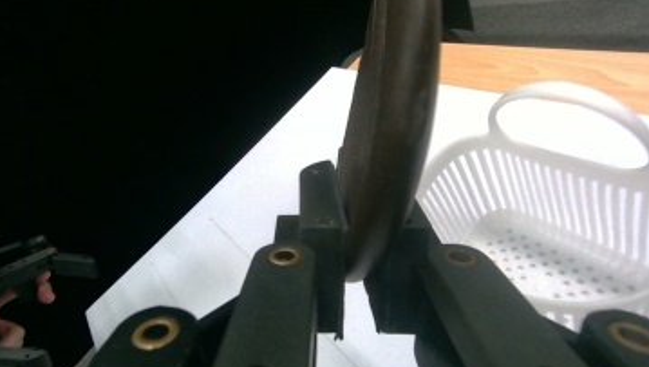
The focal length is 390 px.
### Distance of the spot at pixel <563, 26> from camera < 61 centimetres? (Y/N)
N.

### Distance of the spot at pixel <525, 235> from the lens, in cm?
30.4 centimetres.

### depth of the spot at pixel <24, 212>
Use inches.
37.4 inches.

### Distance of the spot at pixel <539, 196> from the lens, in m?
0.274 metres.

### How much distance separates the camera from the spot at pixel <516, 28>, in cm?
148.1 centimetres.

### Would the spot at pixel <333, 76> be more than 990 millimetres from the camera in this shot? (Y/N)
N.

